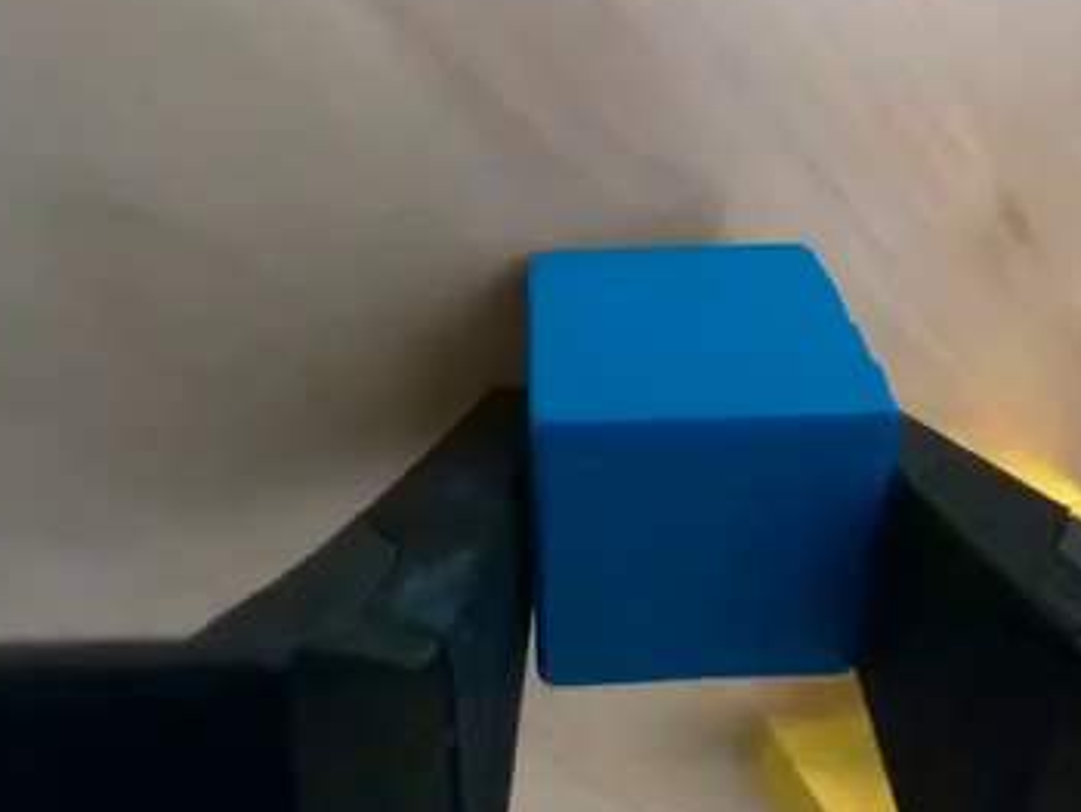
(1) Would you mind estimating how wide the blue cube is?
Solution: 0.030 m
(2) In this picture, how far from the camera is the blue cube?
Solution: 0.080 m
